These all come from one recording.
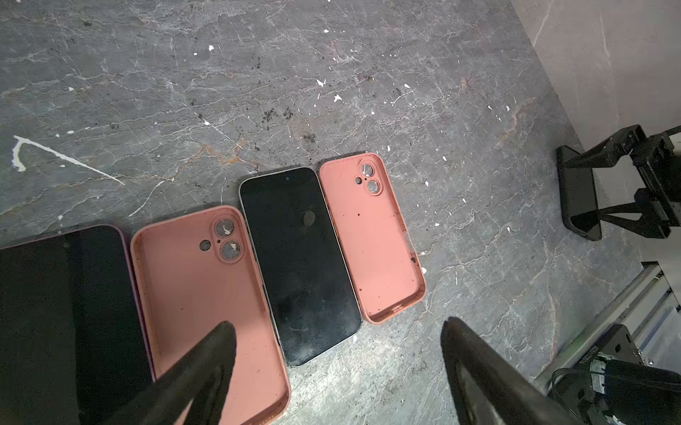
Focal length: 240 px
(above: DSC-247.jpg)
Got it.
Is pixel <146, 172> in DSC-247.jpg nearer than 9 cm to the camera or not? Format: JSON {"estimate": false}
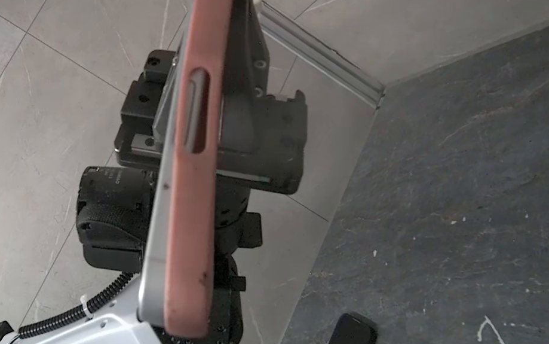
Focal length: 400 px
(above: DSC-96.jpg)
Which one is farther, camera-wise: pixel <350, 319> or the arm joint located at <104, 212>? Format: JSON {"estimate": "pixel <350, 319>"}
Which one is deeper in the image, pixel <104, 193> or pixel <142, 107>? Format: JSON {"estimate": "pixel <104, 193>"}
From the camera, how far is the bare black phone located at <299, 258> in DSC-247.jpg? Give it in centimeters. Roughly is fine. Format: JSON {"estimate_cm": 20}
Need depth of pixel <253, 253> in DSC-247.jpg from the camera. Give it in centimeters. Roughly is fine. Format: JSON {"estimate_cm": 19}
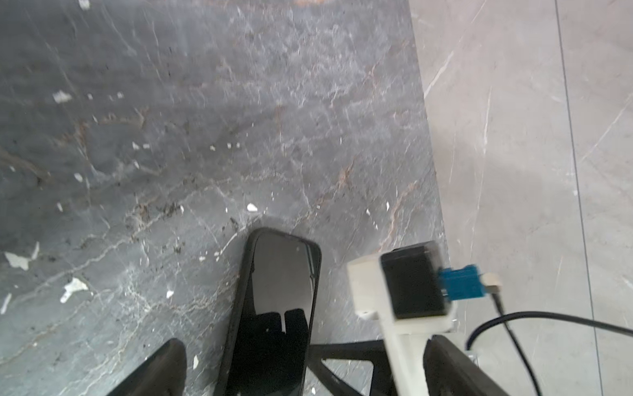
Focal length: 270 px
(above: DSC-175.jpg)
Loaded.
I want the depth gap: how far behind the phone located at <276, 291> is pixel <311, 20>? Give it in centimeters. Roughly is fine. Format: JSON {"estimate_cm": 6}
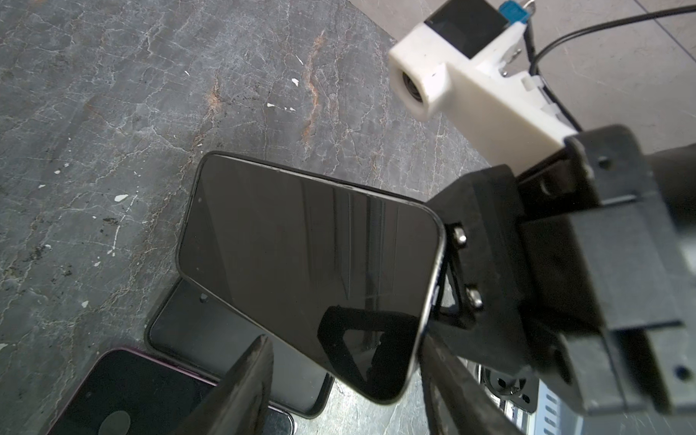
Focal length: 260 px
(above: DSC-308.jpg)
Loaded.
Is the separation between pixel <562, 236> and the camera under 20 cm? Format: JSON {"estimate": true}
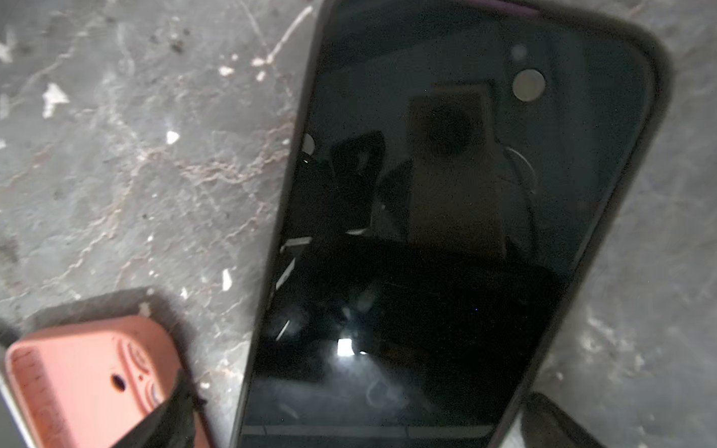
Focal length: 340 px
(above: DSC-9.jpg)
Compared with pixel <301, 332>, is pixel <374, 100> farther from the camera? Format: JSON {"estimate": false}
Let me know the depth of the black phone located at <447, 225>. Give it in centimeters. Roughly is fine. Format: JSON {"estimate_cm": 9}
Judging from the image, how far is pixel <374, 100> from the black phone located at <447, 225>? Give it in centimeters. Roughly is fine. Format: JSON {"estimate_cm": 4}
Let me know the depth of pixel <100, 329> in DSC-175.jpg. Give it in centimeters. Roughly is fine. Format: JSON {"estimate_cm": 14}
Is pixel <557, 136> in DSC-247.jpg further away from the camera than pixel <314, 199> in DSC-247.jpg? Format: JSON {"estimate": true}
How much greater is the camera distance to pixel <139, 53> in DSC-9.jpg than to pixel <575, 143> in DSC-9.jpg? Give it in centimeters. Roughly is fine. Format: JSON {"estimate_cm": 2}
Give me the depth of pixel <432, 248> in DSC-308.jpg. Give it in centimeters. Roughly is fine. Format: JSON {"estimate_cm": 10}
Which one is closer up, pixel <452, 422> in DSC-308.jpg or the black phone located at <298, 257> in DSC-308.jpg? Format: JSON {"estimate": "pixel <452, 422> in DSC-308.jpg"}
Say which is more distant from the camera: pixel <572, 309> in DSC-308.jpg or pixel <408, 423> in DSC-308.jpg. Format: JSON {"estimate": "pixel <408, 423> in DSC-308.jpg"}
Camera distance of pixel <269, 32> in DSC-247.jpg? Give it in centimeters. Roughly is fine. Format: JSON {"estimate_cm": 26}
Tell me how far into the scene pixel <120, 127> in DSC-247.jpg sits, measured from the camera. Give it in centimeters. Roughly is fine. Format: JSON {"estimate_cm": 19}
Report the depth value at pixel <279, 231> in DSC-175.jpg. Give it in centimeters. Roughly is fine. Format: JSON {"estimate_cm": 23}
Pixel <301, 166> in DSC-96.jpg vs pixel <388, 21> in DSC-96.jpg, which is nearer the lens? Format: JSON {"estimate": "pixel <301, 166> in DSC-96.jpg"}
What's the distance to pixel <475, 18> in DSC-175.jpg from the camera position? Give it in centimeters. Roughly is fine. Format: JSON {"estimate_cm": 47}
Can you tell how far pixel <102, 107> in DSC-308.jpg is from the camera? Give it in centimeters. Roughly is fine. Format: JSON {"estimate_cm": 22}
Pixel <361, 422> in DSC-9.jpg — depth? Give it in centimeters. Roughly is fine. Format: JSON {"estimate_cm": 11}
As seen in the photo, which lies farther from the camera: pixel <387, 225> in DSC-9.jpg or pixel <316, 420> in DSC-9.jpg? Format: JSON {"estimate": "pixel <316, 420> in DSC-9.jpg"}
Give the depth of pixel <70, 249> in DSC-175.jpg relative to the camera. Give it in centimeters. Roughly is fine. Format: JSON {"estimate_cm": 13}
